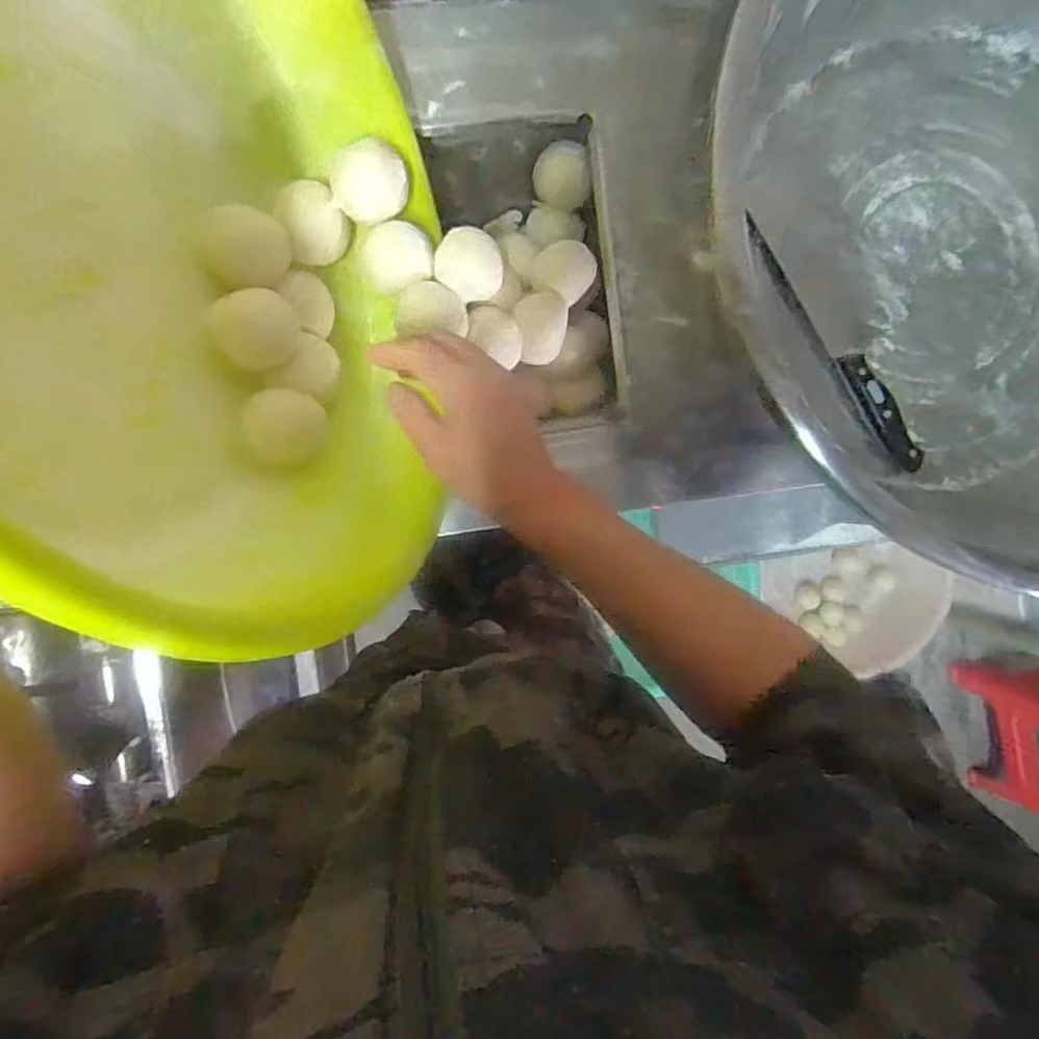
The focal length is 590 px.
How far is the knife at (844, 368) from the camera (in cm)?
53.8
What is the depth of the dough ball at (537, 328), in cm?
53.5
